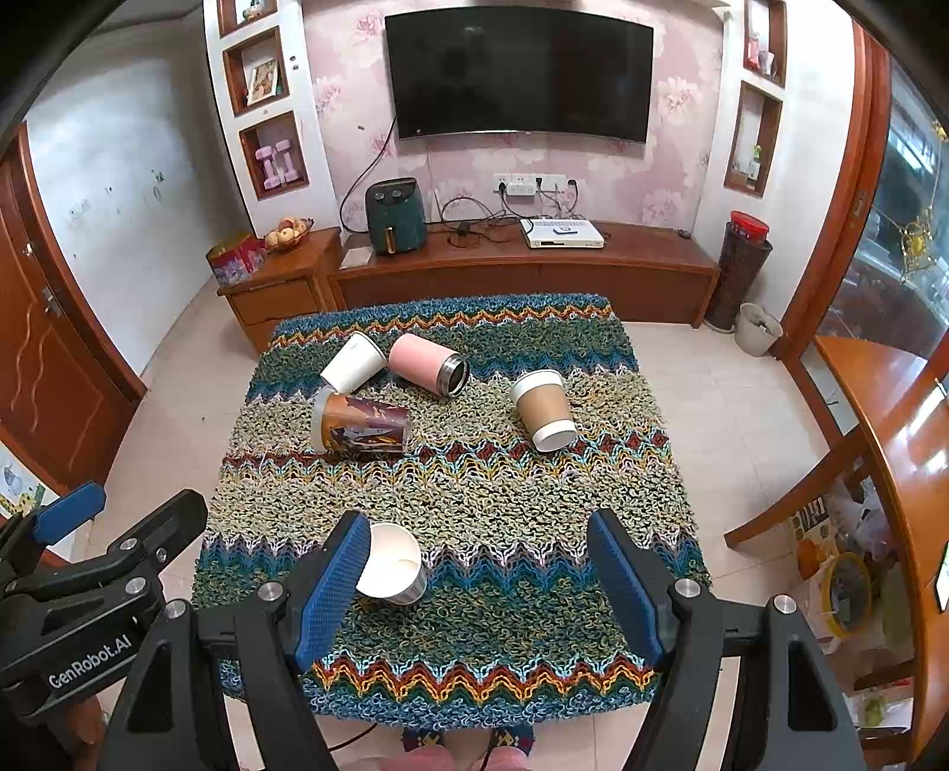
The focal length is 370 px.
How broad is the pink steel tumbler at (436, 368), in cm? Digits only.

6.1

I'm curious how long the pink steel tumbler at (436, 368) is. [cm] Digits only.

11.7

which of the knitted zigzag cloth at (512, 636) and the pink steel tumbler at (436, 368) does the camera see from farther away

pink steel tumbler

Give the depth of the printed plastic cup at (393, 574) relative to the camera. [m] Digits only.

0.298

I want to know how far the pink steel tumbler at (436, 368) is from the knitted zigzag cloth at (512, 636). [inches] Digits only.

13.2

